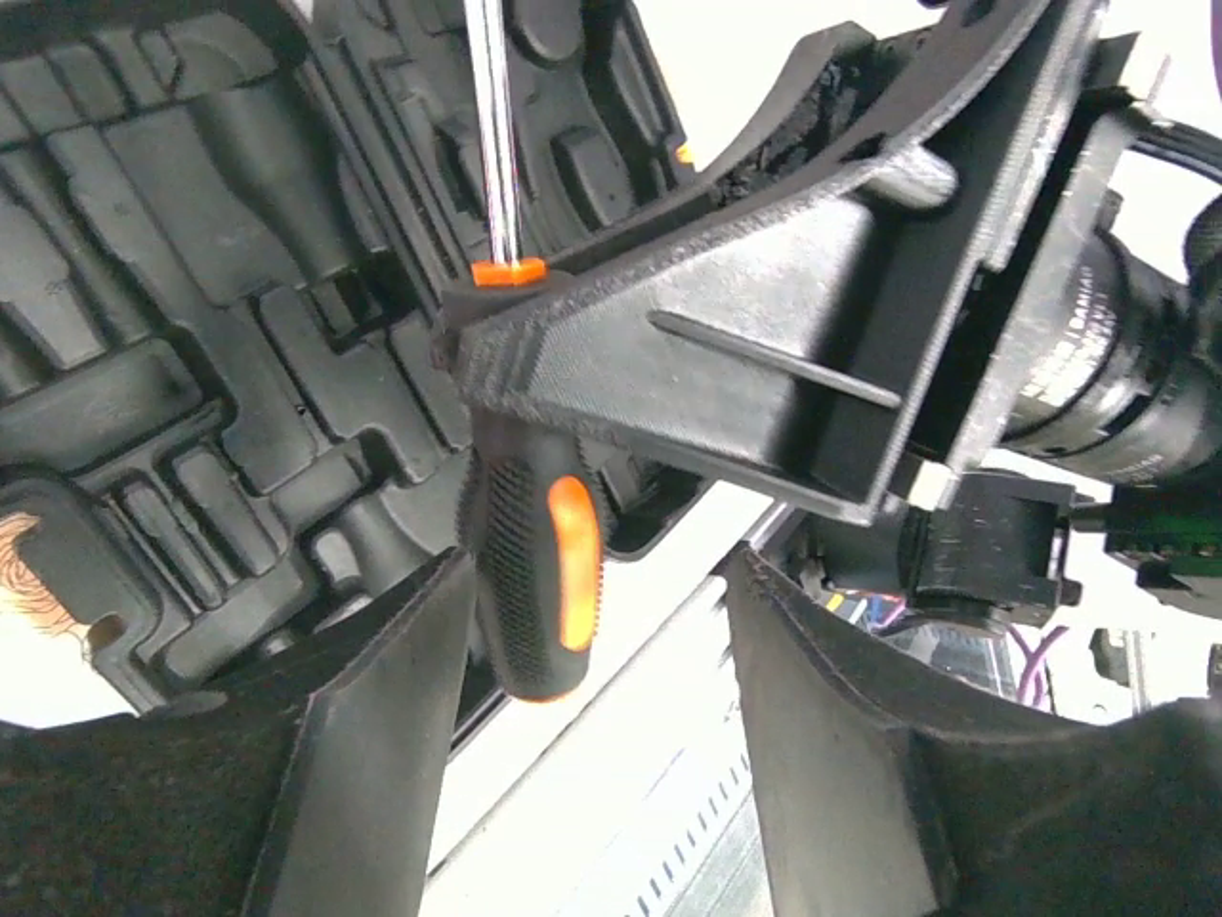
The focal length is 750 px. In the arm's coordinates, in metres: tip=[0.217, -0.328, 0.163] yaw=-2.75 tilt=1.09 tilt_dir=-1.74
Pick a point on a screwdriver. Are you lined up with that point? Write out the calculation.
Screwdriver: pixel (527, 511)
Going straight down, the gripper lands at: (584, 559)
Offset right in the image ≈ -0.013 m
Offset up in the image ≈ 0.010 m
Image right, in the arm's axes = (cos(yaw), sin(yaw)) = (cos(-2.75), sin(-2.75)) = (-0.924, -0.382)
Image up, in the arm's axes = (-sin(yaw), cos(yaw)) = (0.382, -0.924)
Move = offset right × image right + offset up × image up = -0.013 × (-0.924, -0.382) + 0.010 × (0.382, -0.924) = (0.016, -0.004) m
Target = tip + move = (0.217, -0.328) + (0.016, -0.004) = (0.233, -0.332) m
Length of the move = √(0.016² + (-0.004)²) = 0.016 m
Lined up (within 0.02 m)? 0.016 < 0.02, so yes
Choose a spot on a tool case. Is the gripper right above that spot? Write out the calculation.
Tool case: pixel (243, 190)
Going straight down, the gripper lands at: (584, 559)
Offset right in the image ≈ -0.020 m
Offset up in the image ≈ 0.103 m
Image right, in the arm's axes = (cos(yaw), sin(yaw)) = (cos(-2.75), sin(-2.75)) = (-0.924, -0.382)
Image up, in the arm's axes = (-sin(yaw), cos(yaw)) = (0.382, -0.924)
Move = offset right × image right + offset up × image up = -0.020 × (-0.924, -0.382) + 0.103 × (0.382, -0.924) = (0.058, -0.088) m
Target = tip + move = (0.217, -0.328) + (0.058, -0.088) = (0.275, -0.416) m
Length of the move = √(0.058² + (-0.088)²) = 0.105 m
Lined up (within 0.02 m)? 0.105 ≥ 0.02, so no
